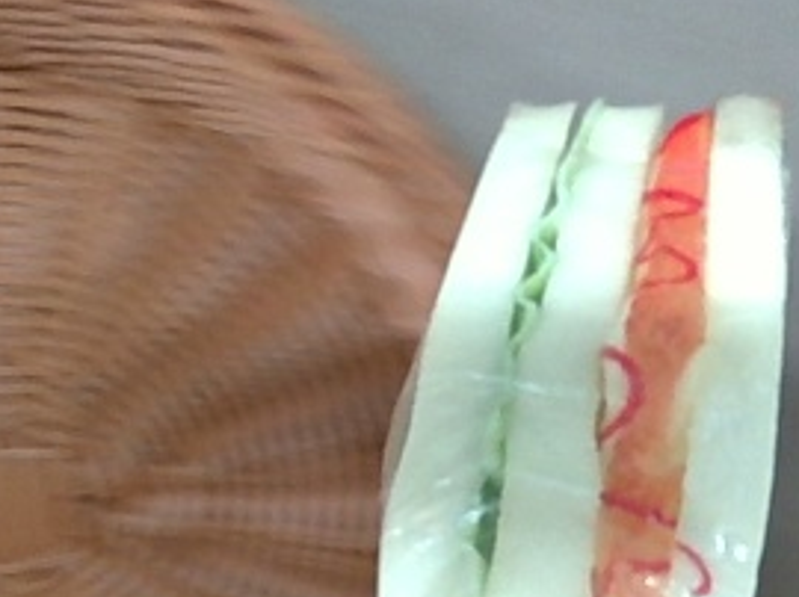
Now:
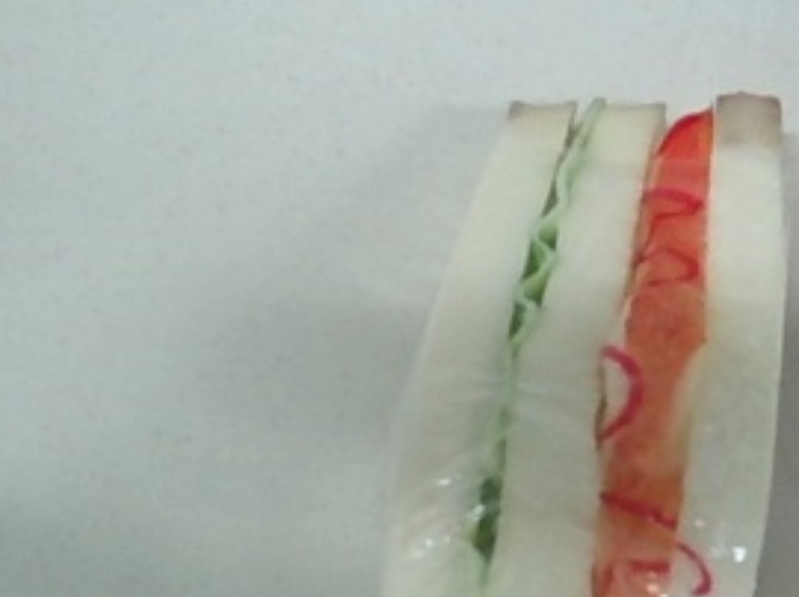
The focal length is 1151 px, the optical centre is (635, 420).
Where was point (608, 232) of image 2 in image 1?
moved
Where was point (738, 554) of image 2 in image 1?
moved
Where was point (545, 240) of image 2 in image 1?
moved
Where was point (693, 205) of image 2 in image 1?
moved
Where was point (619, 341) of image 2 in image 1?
moved
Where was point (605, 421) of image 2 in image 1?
moved
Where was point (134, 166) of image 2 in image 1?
out of view
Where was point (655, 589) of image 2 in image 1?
moved
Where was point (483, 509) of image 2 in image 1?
moved
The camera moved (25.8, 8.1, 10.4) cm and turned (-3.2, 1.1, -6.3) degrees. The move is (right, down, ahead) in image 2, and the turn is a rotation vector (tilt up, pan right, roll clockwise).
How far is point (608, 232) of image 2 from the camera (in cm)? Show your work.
Same point in image 1: it moved, so can't triangulate
Depth ≈ 16.6 cm
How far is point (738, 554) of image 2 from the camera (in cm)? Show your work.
Same point in image 1: it moved, so can't triangulate
Depth ≈ 13.6 cm
